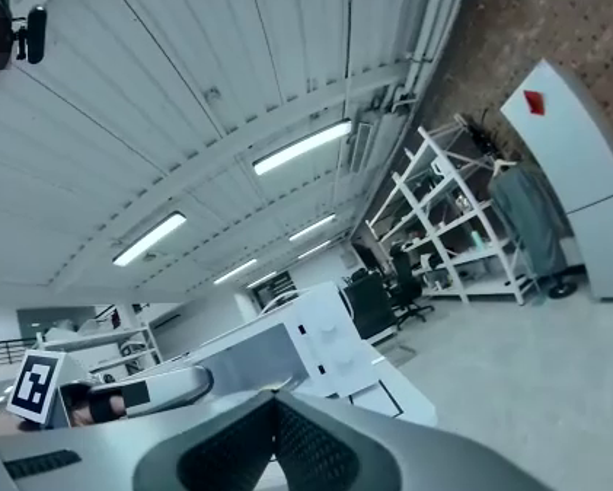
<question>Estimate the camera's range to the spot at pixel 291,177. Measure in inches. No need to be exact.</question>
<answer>Depth: 135 inches.</answer>
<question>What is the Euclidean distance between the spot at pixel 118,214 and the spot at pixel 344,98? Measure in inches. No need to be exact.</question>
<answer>Looks like 110 inches.</answer>
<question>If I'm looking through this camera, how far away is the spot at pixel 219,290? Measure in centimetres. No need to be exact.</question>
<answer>408 centimetres from the camera.</answer>
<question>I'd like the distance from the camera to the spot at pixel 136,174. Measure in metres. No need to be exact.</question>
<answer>Maybe 1.78 metres.</answer>
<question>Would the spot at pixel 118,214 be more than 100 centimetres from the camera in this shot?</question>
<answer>Yes.</answer>
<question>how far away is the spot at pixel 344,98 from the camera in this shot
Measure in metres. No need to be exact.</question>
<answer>2.21 metres, roughly.</answer>
